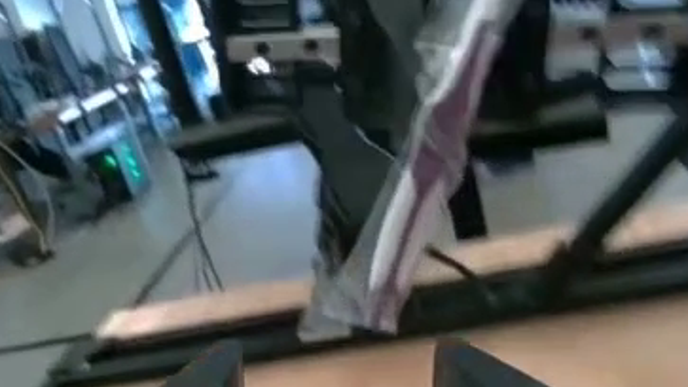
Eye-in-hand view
the spot at pixel [580, 228] vs the spot at pixel [658, 18], which is further away
Tell me briefly.
Answer: The spot at pixel [580, 228] is deeper.
If you measured straight from the spot at pixel [486, 329] to the spot at pixel [326, 308] with a ruler, what would you get? Tell me briefly.
Answer: Roughly 15.3 centimetres in a straight line.
In this picture, how far from the camera is the spot at pixel [133, 61]? Tell me briefly.
Answer: Approximately 551.1 centimetres.
